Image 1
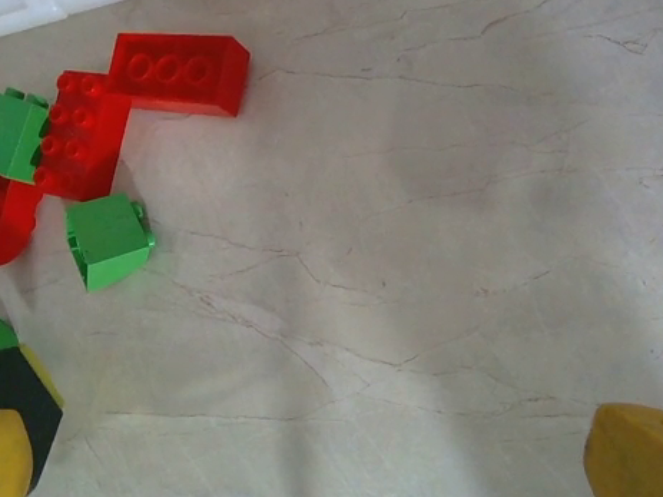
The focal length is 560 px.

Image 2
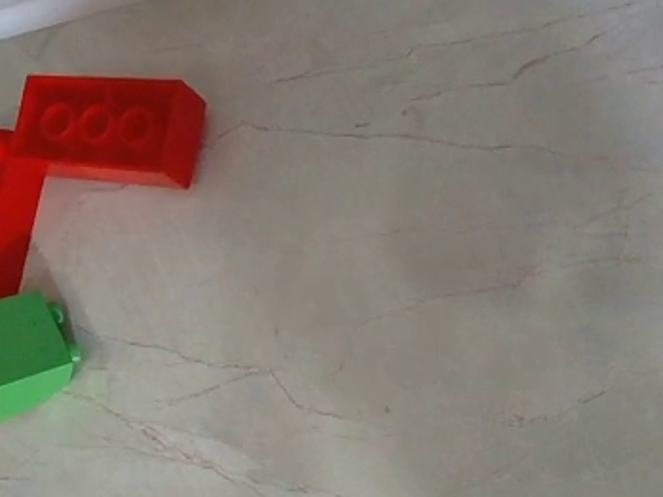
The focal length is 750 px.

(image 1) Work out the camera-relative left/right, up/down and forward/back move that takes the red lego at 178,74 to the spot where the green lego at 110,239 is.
Left: 3.0 cm, down: 7.5 cm, back: 0.0 cm
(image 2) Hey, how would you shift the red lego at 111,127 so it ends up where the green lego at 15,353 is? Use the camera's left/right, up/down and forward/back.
Left: 3.1 cm, down: 7.6 cm, back: 0.1 cm
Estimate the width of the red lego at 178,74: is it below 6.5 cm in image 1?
Yes
